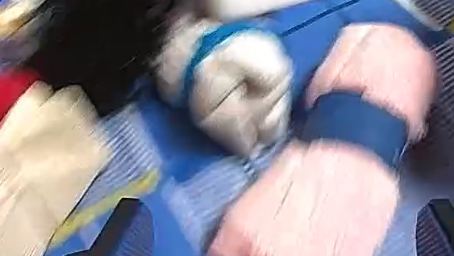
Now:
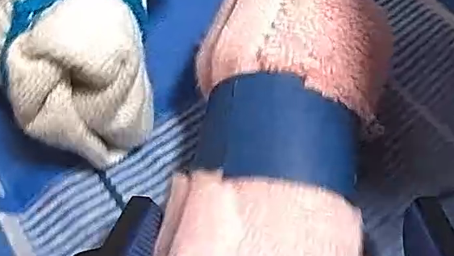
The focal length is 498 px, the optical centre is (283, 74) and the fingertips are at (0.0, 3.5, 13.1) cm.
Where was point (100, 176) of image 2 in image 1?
[242, 163]
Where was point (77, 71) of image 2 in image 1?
[251, 81]
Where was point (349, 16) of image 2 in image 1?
[410, 66]
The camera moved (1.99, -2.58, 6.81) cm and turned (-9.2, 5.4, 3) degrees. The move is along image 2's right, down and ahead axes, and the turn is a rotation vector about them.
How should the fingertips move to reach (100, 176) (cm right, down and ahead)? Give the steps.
Same point in image 1: (242, 163)
Lens distortion: too large to triangulate
Estimated depth ~ 14.1 cm
Right of the camera ~ -5.5 cm
Down from the camera ~ 3.1 cm
Offset = (right, down, depth) - fingertips = (-5.5, 3.1, 14.1) - (0.0, 3.5, 13.1) = (-5.5, -0.4, 1.0) cm
Between the fingers? no
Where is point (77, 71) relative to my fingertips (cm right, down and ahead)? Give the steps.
Same point in image 1: (251, 81)
Lens distortion: too large to triangulate
Estimated depth ~ 11.4 cm
Right of the camera ~ -5.0 cm
Down from the camera ~ -0.1 cm
Offset = (right, down, depth) - fingertips = (-5.0, -0.1, 11.4) - (0.0, 3.5, 13.1) = (-5.0, -3.6, -1.7) cm
Between the fingers? no
